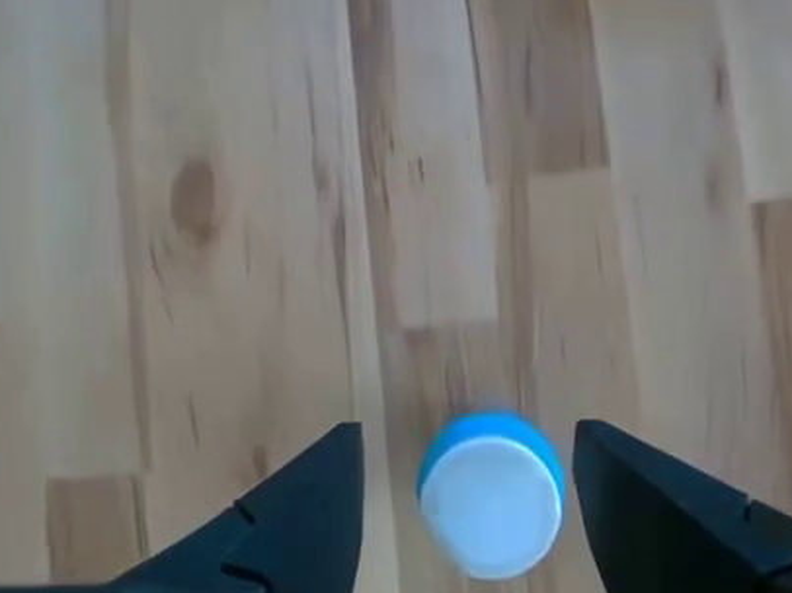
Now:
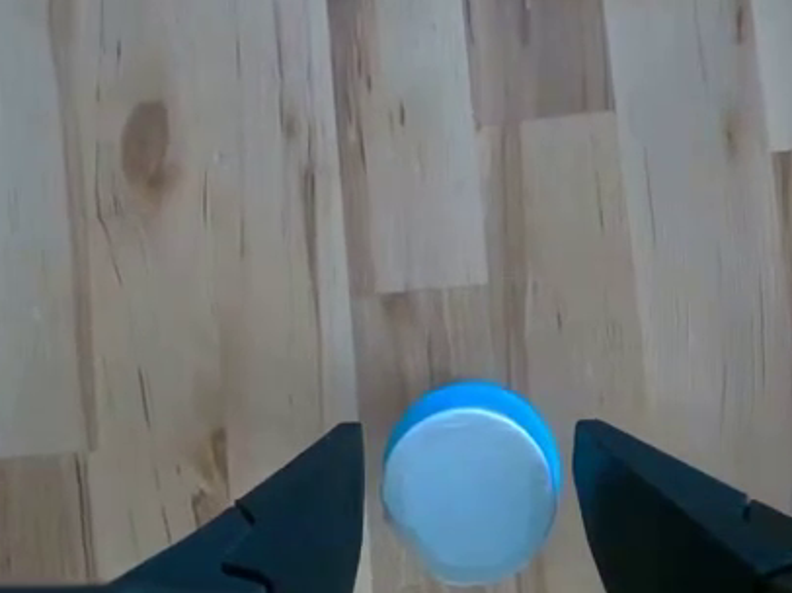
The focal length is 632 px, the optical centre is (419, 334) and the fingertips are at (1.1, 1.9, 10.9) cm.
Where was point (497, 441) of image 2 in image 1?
[512, 464]
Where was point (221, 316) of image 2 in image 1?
[261, 351]
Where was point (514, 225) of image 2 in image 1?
[521, 267]
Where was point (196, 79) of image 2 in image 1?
[237, 140]
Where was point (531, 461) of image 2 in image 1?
[541, 480]
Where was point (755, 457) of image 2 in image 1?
[739, 468]
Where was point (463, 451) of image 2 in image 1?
[490, 472]
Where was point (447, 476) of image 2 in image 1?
[478, 492]
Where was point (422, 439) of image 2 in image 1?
[448, 463]
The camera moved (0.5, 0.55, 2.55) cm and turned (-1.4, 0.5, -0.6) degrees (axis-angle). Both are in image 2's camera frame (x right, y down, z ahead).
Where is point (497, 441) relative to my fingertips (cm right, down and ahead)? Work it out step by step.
In image 1: (512, 464)
Lens distortion: small
Without the rotation = (512, 464) rotated by (1.4, -0.5, 0.6) degrees = (505, 449)
Parallax in x = 505 - 497 = 8 px, too small to triangulate
Estimated depth ~ 9.4 cm
Right of the camera = (x - centre x) * depth / focal length = (497 - 419) * 9.4 / 632 = 1.2 cm
Down from the camera = (y - centre y) * depth / focal length = (441 - 334) * 9.4 / 632 = 1.6 cm
From the fingertips = (right, down, depth) - fingertips = (1.2, 1.6, 9.4) - (1.1, 1.9, 10.9) = (0.1, -0.3, -1.5) cm
Would the fingertips close on that exact spot? yes
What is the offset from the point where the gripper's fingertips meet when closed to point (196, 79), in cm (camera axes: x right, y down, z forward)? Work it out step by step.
In image 1: (237, 140)
Lens distortion: small
Without the rotation = (237, 140) rotated by (1.4, -0.5, 0.6) degrees = (232, 120)
Parallax in y = 120 - 79 = 41 px
Pixels from centre = 120 - 334 = -214 px
Depth = (focal length * move down - pixels from centre * move ahead) / parallax = (632 * 0.55 - (-214) * 2.55) / 41 = (347.6 - (-545.7)) / 41 = 893.3 / 41 = 21.8 cm
Right of the camera = (x - centre x) * depth / focal length = (196 - 419) * 21.8 / 632 = -7.7 cm
Down from the camera = (y - centre y) * depth / focal length = (79 - 334) * 21.8 / 632 = -8.8 cm
From the fingertips = (right, down, depth) - fingertips = (-7.7, -8.8, 21.8) - (1.1, 1.9, 10.9) = (-8.8, -10.7, 10.9) cm
Would the fingertips close on that exact spot? no
